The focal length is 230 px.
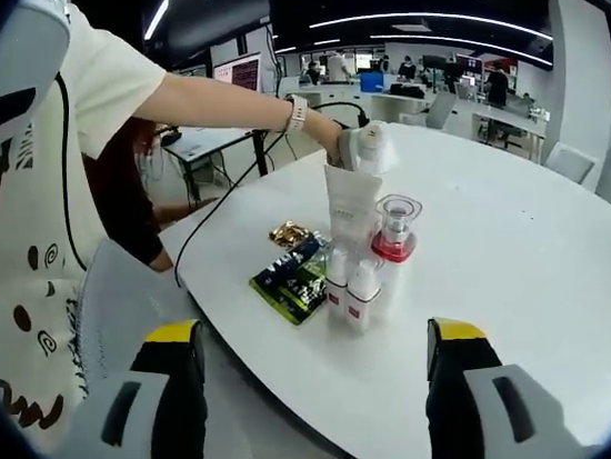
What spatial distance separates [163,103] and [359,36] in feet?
18.401

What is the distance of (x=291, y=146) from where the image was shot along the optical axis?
2897 mm

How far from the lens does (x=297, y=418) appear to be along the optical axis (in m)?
0.201

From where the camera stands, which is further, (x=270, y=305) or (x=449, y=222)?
(x=449, y=222)

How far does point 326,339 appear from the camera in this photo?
10.65 inches

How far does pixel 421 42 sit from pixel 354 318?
5818mm

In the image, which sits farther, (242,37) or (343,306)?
(242,37)

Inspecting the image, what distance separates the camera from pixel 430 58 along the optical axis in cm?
340.1

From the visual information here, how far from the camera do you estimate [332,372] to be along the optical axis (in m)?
0.234

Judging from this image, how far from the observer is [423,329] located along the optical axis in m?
0.256

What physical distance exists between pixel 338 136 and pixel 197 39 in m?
0.662

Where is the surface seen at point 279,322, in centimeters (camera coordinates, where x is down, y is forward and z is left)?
(12.6, 29.8, 3.6)

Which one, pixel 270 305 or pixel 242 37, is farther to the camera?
pixel 242 37

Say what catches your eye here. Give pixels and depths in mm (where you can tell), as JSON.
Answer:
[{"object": "white tube", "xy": [350, 210], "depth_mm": 225}, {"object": "cream shirt", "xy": [93, 86]}, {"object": "red collar", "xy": [392, 229], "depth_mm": 201}, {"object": "gold sachet", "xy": [289, 235], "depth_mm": 445}]

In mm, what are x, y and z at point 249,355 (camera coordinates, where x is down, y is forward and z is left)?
(159, 262, 72)

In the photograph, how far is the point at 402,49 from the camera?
3750 millimetres

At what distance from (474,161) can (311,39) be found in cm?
531.1

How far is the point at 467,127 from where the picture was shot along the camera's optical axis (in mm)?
1692
